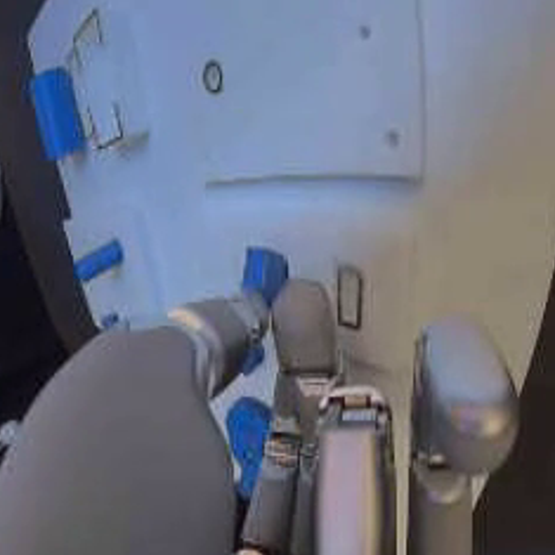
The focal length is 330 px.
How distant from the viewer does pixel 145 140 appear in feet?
0.632

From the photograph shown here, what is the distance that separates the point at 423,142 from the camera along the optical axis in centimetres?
10.5

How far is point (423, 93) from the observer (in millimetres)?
100

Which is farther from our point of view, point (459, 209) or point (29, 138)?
point (29, 138)

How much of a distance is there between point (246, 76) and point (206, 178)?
0.161ft

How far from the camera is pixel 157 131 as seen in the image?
18.3 cm

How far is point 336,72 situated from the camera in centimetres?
11.2

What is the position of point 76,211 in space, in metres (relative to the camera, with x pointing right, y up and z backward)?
(-0.193, 0.061, -0.282)

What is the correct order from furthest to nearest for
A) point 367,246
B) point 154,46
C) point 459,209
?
point 154,46
point 367,246
point 459,209

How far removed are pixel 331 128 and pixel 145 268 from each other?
0.168 meters

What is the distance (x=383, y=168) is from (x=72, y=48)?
22.8 cm

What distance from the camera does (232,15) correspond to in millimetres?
126

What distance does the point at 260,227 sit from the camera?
0.159 meters

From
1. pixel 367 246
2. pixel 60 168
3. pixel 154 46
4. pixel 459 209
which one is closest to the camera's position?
pixel 459 209

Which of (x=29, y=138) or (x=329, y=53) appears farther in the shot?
(x=29, y=138)

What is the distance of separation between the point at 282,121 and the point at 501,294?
0.318 ft

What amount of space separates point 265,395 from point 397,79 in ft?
0.545

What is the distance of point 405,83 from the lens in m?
0.101

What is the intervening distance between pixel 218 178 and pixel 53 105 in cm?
17.0

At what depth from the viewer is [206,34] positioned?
0.137 metres

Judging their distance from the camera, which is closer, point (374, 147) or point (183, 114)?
point (374, 147)

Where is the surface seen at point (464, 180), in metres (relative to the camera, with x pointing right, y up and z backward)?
(0.063, 0.029, -0.103)

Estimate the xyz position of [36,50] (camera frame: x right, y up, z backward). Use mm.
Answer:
(-221, 196, -244)
